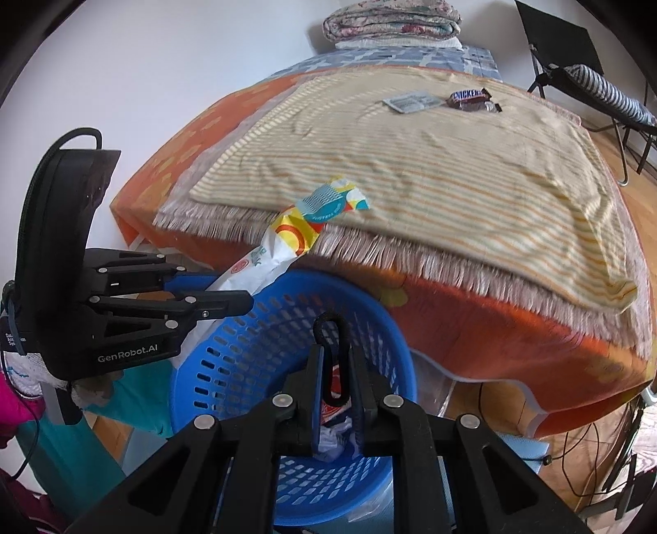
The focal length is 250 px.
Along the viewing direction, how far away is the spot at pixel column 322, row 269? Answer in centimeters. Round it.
23
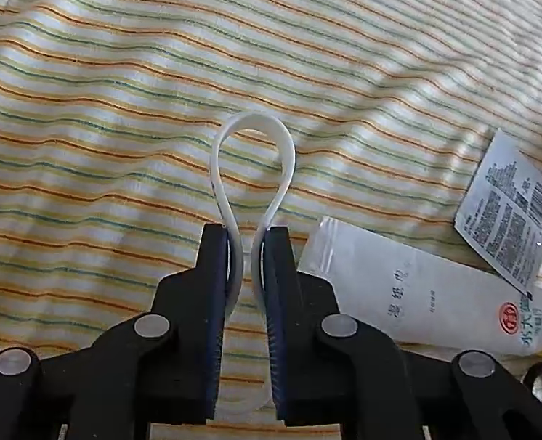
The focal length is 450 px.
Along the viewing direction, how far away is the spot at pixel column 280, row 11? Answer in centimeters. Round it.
19
